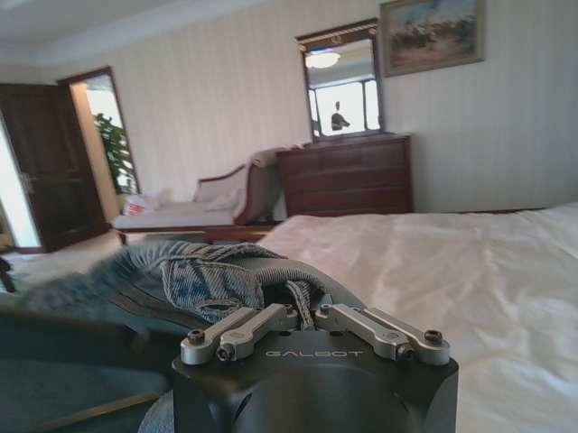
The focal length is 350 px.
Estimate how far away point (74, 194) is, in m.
4.474
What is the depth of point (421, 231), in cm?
130.5
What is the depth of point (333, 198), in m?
3.150
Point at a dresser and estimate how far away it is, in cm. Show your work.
Pixel: (348, 176)
Endpoints: (282, 179), (410, 172)
Apparent size = √((410 − 282)² + (179 − 172)²) = 128 px
Actual size ≈ 111.4 cm
Distance from the camera = focal length × actual size / apparent size = 350 × 111.4 / 128 = 304.6 cm
